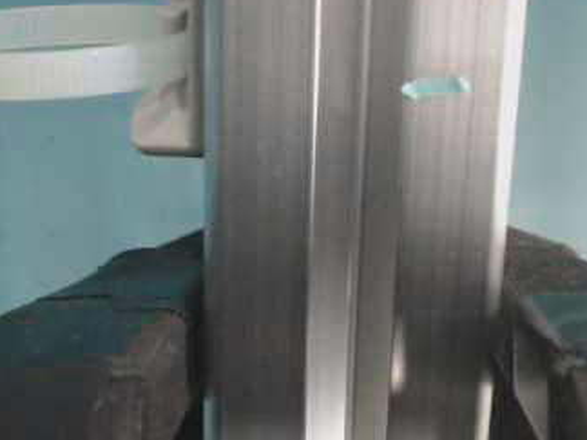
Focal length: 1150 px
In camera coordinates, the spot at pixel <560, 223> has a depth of 18in.
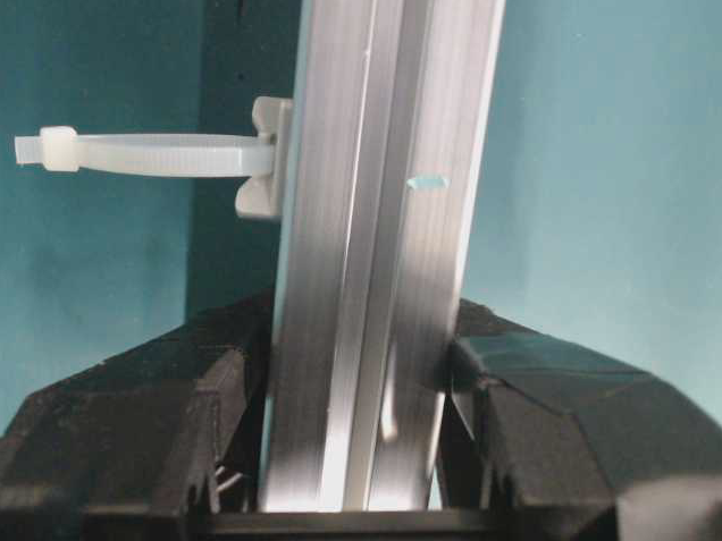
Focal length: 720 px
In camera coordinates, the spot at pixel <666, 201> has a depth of 7in.
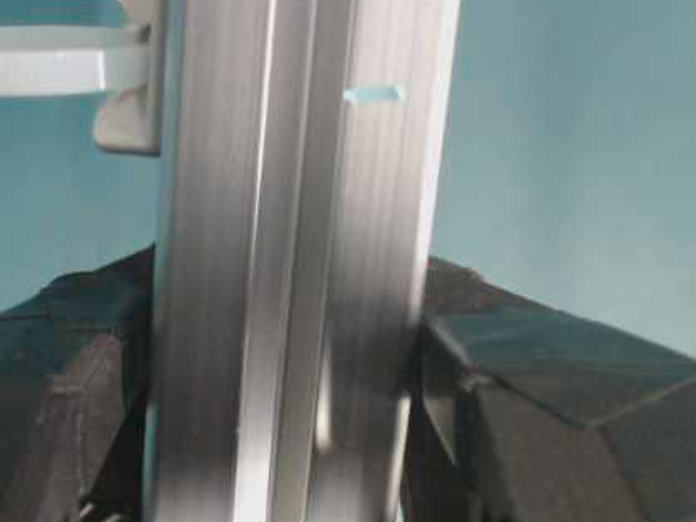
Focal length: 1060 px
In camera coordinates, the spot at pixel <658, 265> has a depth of 14in.
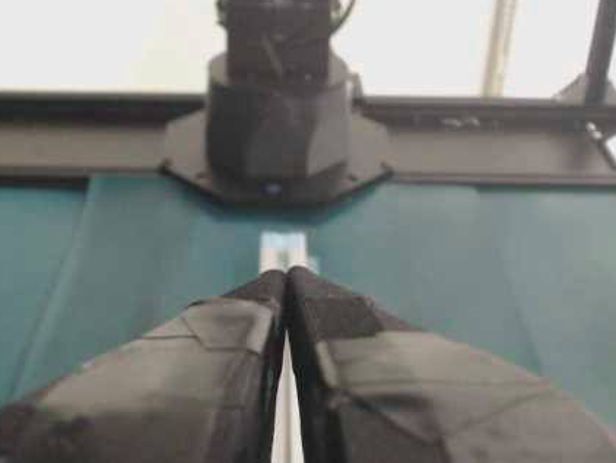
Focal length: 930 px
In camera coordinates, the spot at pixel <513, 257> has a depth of 25in.
